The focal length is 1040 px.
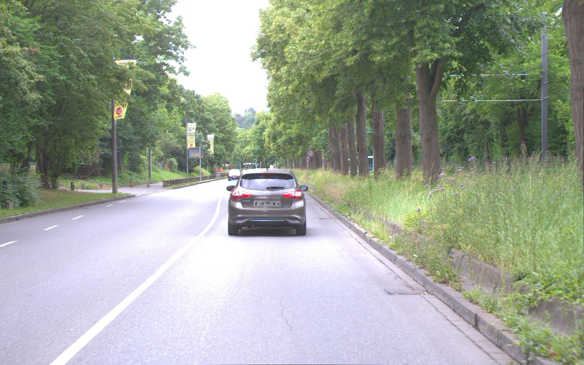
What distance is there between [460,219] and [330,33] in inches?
736

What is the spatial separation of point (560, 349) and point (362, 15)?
883 inches

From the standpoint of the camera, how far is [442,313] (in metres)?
11.2

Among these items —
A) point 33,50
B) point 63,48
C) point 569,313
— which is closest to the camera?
point 569,313

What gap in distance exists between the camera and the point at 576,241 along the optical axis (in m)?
9.90

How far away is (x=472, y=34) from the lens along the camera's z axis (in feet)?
93.2

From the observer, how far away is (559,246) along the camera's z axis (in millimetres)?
10285

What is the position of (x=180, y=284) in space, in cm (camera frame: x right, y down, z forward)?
(-146, 140, 1391)

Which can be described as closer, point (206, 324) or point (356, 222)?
point (206, 324)

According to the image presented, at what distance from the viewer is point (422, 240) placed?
15821 millimetres

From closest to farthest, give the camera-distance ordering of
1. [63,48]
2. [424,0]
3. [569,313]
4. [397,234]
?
[569,313] < [397,234] < [424,0] < [63,48]

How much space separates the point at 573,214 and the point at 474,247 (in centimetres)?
220

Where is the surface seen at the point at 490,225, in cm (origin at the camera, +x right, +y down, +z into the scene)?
(237, 55, 1235)

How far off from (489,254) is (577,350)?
4932 millimetres

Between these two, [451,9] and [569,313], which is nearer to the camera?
[569,313]

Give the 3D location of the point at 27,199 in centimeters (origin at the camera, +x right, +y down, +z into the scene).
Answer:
(-993, 77, 3938)

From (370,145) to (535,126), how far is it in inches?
1069

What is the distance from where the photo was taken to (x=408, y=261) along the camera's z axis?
1592 centimetres

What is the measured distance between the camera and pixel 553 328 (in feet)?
27.2

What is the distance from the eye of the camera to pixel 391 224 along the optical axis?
73.4ft

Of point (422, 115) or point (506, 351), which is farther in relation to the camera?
point (422, 115)

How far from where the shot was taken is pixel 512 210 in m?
12.5

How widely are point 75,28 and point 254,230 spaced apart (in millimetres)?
23069
